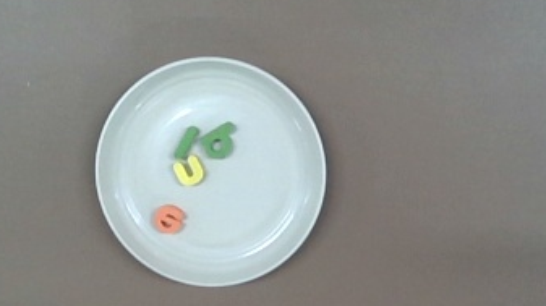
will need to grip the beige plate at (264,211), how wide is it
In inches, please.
7.8 in
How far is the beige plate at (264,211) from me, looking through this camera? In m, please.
0.570 m
